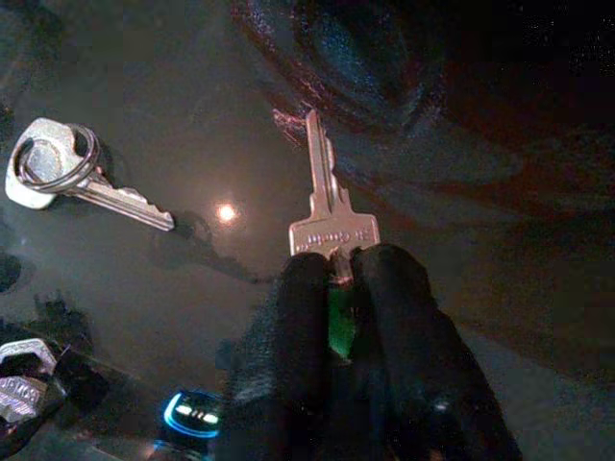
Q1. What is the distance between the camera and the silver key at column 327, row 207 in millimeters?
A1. roughly 114 millimeters

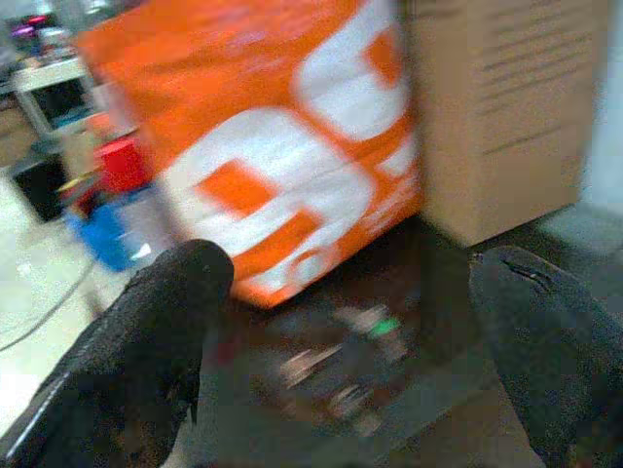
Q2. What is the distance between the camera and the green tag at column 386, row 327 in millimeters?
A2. roughly 415 millimeters

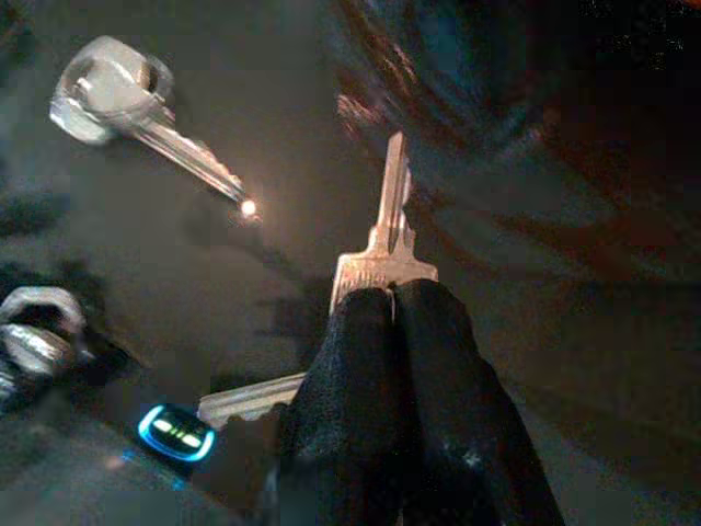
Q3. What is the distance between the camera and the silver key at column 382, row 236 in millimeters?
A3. roughly 109 millimeters

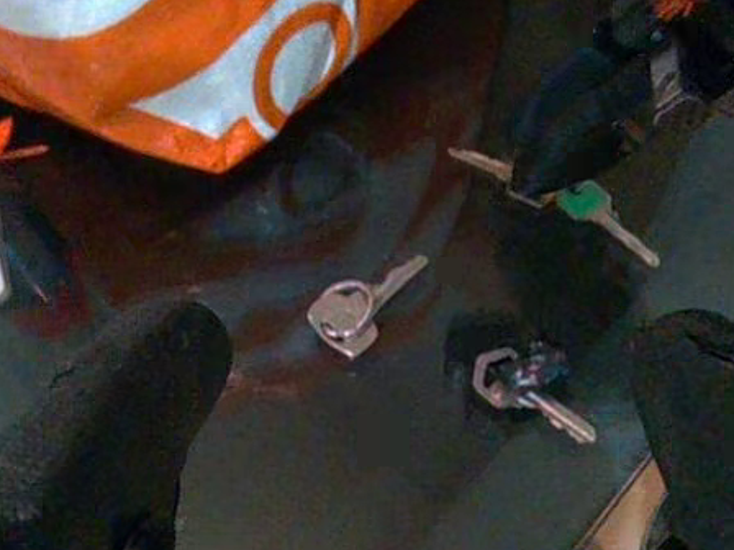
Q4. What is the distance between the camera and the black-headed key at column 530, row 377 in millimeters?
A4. roughly 226 millimeters

